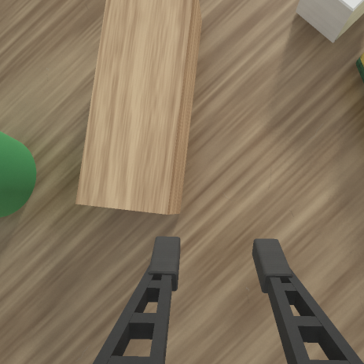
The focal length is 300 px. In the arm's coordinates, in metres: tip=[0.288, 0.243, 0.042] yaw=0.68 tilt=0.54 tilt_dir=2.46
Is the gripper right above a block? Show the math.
Block: at (142, 100)
Going straight down, the gripper lands at: (221, 231)
Gap right in the picture ≈ -0.044 m
Gap up in the picture ≈ 0.076 m
Picture right, in the arm's axes = (cos(yaw), sin(yaw)) = (cos(0.68), sin(0.68)) = (0.778, 0.629)
Picture up, in the arm's axes = (-sin(yaw), cos(yaw)) = (-0.629, 0.778)
Move = gap right × picture right + gap up × picture up = -0.044 × (0.778, 0.629) + 0.076 × (-0.629, 0.778) = (-0.082, 0.031) m
Target = tip + move = (0.288, 0.243) + (-0.082, 0.031) = (0.206, 0.274) m
Length of the move = √((-0.082)² + 0.031²) = 0.088 m
Lined up (within 0.02 m)? 0.088 ≥ 0.02, so no
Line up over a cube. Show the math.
Cube: at (335, 7)
Going straight down, the gripper lands at: (221, 231)
Gap right in the picture ≈ 0.067 m
Gap up in the picture ≈ 0.135 m
Picture right, in the arm's axes = (cos(yaw), sin(yaw)) = (cos(0.68), sin(0.68)) = (0.778, 0.629)
Picture up, in the arm's axes = (-sin(yaw), cos(yaw)) = (-0.629, 0.778)
Move = gap right × picture right + gap up × picture up = 0.067 × (0.778, 0.629) + 0.135 × (-0.629, 0.778) = (-0.033, 0.147) m
Target = tip + move = (0.288, 0.243) + (-0.033, 0.147) = (0.255, 0.390) m
Length of the move = √((-0.033)² + 0.147²) = 0.151 m
Lined up before moving (within 0.02 m)? 0.151 ≥ 0.02, so no
